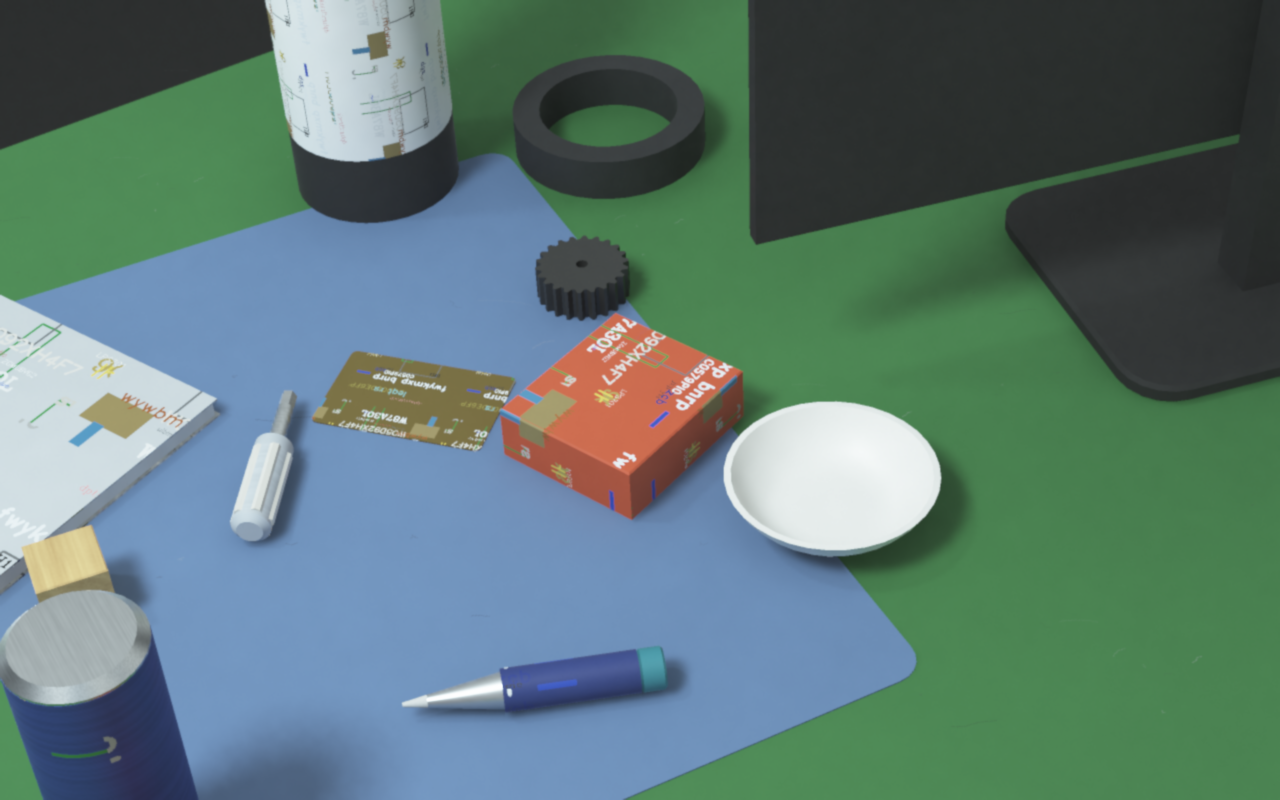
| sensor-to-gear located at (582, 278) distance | 107.0 cm |
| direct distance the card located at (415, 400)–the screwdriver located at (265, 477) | 9.5 cm |
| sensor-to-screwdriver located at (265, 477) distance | 96.8 cm |
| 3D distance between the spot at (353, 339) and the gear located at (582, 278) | 11.8 cm |
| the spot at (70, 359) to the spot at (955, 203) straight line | 46.1 cm |
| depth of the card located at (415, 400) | 103.2 cm |
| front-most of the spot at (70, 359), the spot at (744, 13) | the spot at (70, 359) |
